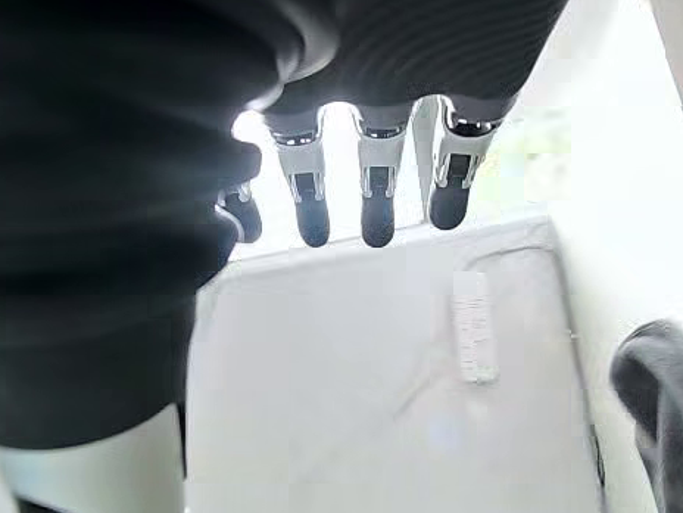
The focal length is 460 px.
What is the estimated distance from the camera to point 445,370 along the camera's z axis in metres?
0.847

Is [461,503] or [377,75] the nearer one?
[377,75]

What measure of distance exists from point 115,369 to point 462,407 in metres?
0.848

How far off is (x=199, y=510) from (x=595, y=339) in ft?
2.652

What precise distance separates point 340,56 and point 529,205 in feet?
2.783

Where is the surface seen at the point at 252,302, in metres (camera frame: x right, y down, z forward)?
(-0.187, 0.098, 0.972)

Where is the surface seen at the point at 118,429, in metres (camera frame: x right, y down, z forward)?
(-0.030, 0.023, 0.062)

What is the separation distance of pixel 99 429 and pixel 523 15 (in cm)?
9.3

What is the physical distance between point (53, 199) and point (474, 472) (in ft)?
2.904

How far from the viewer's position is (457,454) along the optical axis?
2.663ft

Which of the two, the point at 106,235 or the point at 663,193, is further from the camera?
the point at 663,193

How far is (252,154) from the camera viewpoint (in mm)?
77

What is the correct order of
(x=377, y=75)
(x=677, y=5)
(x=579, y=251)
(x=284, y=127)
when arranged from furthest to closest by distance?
(x=579, y=251), (x=677, y=5), (x=284, y=127), (x=377, y=75)

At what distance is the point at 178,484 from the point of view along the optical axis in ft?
0.246

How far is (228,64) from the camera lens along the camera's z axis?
0.207 feet

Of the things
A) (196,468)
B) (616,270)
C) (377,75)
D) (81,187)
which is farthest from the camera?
(196,468)

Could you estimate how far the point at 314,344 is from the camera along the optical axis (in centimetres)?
92.2

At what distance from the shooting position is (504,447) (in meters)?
0.793

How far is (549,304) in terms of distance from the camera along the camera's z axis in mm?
816

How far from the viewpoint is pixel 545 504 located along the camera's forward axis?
756mm

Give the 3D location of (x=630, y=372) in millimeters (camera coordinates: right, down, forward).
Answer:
(268, 107, 414)

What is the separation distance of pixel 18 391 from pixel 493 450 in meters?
0.867

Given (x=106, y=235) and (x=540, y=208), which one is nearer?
(x=106, y=235)
